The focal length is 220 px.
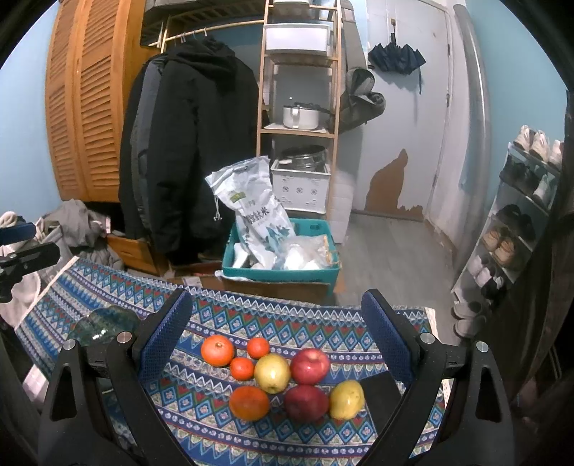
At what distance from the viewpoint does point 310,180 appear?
80.4 centimetres

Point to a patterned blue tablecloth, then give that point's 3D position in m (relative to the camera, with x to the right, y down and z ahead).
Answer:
[316, 322], at (0.084, 0.198, 0.450)

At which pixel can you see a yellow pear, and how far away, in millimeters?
(347,399), 269 millimeters

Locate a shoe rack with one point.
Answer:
[517,222]

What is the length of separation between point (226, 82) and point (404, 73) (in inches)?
48.54

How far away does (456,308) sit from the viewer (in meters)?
0.823

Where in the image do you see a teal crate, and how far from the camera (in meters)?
(280, 261), 0.689 meters

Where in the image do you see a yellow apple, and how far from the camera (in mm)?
[272,373], 313 mm

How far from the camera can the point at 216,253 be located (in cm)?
103.5

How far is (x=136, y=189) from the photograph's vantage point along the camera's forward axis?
67.0 cm

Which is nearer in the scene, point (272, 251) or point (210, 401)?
point (210, 401)

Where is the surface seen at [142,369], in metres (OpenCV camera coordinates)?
(-0.050, 0.051, 0.059)

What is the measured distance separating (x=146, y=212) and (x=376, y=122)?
1522mm

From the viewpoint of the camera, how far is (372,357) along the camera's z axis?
1.257 feet

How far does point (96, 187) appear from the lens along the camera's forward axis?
0.797 m

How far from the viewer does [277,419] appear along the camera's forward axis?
28.3 cm

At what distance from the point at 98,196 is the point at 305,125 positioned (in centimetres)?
102.4

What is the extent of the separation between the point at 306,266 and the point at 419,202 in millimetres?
1505

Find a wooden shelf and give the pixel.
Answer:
[297,132]

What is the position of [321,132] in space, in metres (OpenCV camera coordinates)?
(0.160, -0.366, 0.748)

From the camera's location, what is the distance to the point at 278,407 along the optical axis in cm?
30.6

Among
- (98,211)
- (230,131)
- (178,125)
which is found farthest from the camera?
(98,211)
